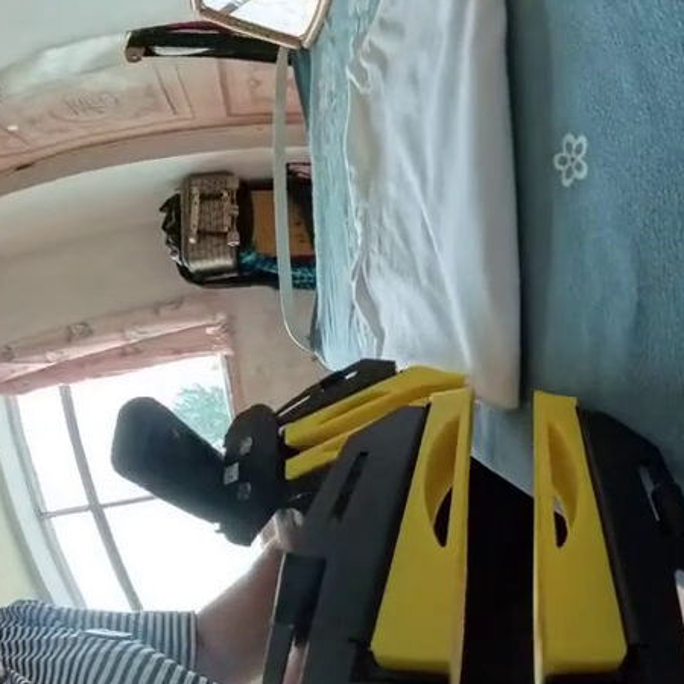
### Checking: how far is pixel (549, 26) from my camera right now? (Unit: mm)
around 172 mm

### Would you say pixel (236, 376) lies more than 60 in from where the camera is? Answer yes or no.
yes

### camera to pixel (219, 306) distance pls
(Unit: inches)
around 142.8 in

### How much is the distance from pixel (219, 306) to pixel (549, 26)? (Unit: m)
around 3.635 m

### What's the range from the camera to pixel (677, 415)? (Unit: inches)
around 4.5 in

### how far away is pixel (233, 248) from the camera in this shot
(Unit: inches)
around 108.9 in

